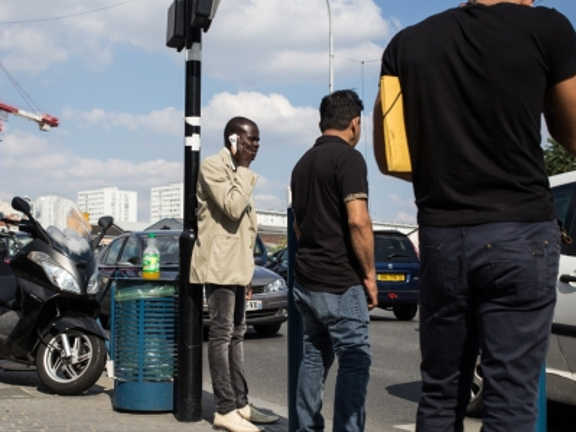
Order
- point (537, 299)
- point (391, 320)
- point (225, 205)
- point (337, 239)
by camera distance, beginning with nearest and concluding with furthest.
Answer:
1. point (537, 299)
2. point (337, 239)
3. point (225, 205)
4. point (391, 320)

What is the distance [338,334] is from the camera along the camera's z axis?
15.8 ft

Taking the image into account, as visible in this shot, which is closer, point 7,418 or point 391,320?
point 7,418

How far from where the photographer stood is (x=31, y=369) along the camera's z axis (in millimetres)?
8486

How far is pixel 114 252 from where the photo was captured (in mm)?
14630

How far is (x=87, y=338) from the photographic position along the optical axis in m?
7.67

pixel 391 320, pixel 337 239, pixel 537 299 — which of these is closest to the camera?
pixel 537 299

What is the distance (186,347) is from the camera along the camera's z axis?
21.4 ft

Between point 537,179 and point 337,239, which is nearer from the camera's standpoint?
point 537,179

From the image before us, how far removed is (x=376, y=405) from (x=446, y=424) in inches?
202

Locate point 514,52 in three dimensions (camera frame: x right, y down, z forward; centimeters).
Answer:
(67, -48, 291)

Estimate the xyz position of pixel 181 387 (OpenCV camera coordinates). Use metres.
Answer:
(-0.72, 1.16, 6.53)

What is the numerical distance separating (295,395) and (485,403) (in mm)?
2633

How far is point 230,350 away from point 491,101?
12.4 ft

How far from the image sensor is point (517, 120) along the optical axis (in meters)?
2.93

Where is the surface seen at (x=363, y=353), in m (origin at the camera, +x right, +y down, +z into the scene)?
(0.37, 0.67, 4.80)

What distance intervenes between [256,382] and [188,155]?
11.8 feet

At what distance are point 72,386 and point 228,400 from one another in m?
1.93

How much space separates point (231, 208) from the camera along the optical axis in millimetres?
6042

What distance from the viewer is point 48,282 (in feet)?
25.9

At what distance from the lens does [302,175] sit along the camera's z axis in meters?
5.02

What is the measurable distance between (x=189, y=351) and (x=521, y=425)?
12.9 feet

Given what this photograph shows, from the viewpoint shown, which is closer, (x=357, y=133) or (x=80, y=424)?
(x=357, y=133)
